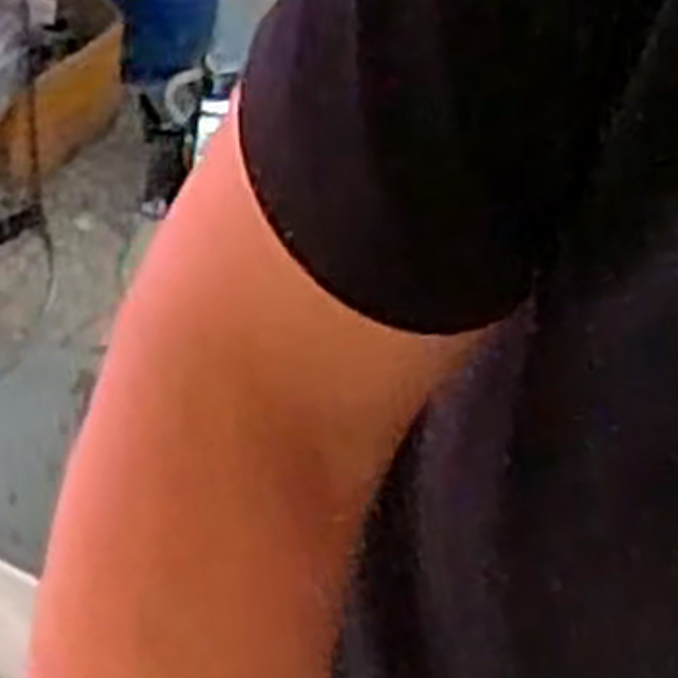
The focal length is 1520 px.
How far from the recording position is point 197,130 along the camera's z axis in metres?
1.76

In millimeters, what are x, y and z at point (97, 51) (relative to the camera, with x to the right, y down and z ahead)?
(-280, -333, 1739)

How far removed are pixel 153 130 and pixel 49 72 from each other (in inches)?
6.41

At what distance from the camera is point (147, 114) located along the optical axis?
6.053ft

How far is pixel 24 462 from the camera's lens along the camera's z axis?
160.4 centimetres

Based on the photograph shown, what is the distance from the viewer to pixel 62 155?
184.1 cm

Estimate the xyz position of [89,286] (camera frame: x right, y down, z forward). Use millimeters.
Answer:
(-288, -60, 1748)

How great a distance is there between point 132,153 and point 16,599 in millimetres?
1207

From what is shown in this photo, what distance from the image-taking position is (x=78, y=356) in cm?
167.3

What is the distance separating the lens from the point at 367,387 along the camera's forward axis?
0.41 metres

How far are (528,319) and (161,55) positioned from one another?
57.63 inches

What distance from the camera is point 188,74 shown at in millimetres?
1853

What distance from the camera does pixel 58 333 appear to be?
1.67 meters

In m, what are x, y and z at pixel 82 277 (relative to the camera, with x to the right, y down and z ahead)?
(-0.301, -0.072, 1.767)

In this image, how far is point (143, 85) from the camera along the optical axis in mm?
1840
